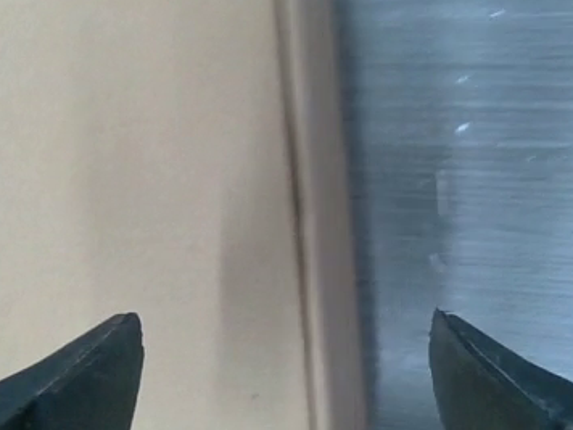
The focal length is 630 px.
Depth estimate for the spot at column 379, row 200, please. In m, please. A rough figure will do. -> 0.25 m
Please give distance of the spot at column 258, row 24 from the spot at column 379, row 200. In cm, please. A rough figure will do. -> 9 cm
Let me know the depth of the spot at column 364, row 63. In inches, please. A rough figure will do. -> 10 in
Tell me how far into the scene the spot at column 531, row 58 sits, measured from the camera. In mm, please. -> 226 mm
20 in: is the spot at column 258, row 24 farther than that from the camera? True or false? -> False
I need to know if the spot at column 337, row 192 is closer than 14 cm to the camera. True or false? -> False
